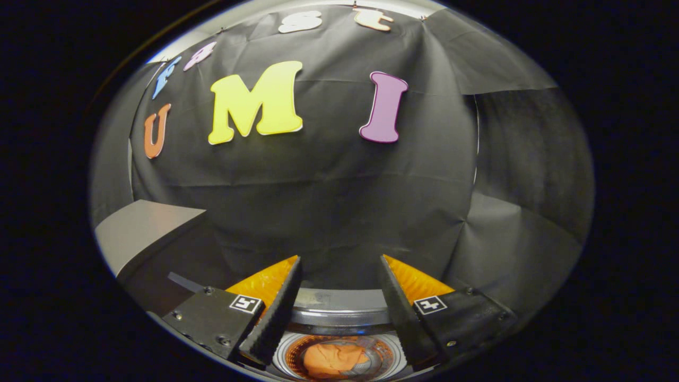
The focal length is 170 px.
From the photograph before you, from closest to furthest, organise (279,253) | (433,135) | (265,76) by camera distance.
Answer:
1. (265,76)
2. (433,135)
3. (279,253)

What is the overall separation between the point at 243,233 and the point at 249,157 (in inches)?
14.27

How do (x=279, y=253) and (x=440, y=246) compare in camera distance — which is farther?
(x=279, y=253)

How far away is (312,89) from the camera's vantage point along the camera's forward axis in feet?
1.42

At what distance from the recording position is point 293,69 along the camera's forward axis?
1.269 feet

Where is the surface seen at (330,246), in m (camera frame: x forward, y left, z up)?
(0.685, 0.057, -0.255)

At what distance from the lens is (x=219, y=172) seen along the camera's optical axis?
0.50 m

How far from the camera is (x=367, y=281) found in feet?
2.54

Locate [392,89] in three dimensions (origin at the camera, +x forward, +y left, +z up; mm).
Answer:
(457, -165, 405)

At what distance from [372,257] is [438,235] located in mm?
318

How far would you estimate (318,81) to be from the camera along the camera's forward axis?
42.4cm

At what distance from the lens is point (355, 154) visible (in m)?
0.55

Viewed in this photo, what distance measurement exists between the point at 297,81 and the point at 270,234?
64.7 centimetres

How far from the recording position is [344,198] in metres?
0.61

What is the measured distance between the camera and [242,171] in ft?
1.67

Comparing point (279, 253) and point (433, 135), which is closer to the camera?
point (433, 135)

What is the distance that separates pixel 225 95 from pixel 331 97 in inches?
15.07

